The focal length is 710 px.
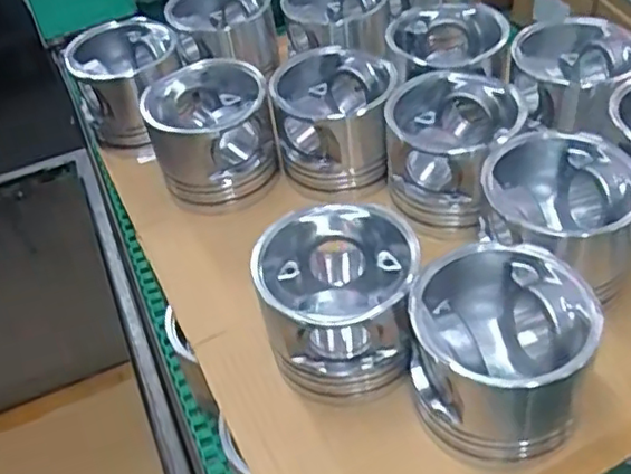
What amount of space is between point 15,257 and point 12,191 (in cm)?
11.4

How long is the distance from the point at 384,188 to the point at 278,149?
0.349ft

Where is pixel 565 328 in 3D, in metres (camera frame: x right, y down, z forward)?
(0.154, 0.056, 0.434)

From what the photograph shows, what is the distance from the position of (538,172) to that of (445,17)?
0.240 meters

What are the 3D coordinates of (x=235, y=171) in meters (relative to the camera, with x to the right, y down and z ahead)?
(-0.073, -0.059, 0.637)

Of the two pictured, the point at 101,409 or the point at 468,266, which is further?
the point at 101,409

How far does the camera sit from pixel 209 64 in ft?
2.219

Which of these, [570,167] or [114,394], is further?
[114,394]

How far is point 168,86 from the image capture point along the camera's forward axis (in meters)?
0.649

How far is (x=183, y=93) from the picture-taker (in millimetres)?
666

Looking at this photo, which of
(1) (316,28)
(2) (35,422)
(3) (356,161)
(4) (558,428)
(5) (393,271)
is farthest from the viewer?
(2) (35,422)

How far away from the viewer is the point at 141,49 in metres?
0.723

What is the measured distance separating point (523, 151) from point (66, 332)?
947mm

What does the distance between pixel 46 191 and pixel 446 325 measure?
2.670ft

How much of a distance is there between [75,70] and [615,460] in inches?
23.20

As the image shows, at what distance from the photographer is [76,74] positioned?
2.330 feet

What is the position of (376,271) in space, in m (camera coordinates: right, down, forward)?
(0.045, 0.025, 0.515)

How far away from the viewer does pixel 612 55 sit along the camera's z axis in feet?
2.145

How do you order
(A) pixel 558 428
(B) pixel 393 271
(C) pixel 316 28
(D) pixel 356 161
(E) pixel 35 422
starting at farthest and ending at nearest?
(E) pixel 35 422 > (C) pixel 316 28 > (D) pixel 356 161 > (B) pixel 393 271 > (A) pixel 558 428

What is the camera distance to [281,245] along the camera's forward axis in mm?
517

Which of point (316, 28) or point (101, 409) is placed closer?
point (316, 28)

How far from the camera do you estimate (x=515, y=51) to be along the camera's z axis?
0.652 metres

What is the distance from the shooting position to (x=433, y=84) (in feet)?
2.046
